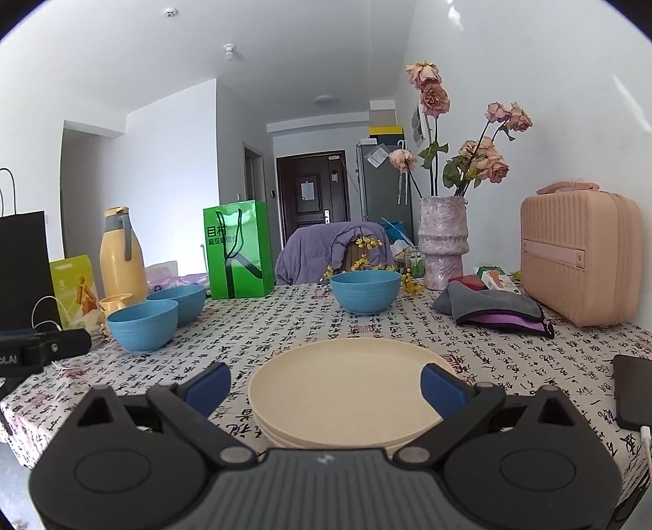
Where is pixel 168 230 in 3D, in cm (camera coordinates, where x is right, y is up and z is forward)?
(-176.1, 71.3, 299.3)

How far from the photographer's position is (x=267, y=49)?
6.937 feet

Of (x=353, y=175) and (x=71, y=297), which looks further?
(x=353, y=175)

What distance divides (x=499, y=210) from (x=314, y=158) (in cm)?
430.9

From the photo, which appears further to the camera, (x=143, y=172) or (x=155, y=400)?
(x=143, y=172)

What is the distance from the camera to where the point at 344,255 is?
1.456 m

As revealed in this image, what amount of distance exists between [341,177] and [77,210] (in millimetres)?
4202

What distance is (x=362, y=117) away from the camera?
4.148 metres

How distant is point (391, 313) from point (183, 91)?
3.554 meters

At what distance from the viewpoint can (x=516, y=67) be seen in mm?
610

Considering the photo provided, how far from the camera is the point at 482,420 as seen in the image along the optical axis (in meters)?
0.067

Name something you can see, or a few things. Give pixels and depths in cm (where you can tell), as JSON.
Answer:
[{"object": "pink case", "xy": [579, 257], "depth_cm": 36.4}, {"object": "phone", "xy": [634, 394]}, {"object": "grey cloth", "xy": [489, 306], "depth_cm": 45.2}]

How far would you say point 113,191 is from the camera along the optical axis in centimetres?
294.5

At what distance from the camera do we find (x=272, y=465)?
0.052 m

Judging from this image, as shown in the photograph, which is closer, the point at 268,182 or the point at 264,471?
the point at 264,471

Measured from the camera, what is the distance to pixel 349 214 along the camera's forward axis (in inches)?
194.56

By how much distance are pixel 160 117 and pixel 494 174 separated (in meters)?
3.614

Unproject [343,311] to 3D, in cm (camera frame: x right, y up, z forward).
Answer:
(3.4, -3.5, 63.1)
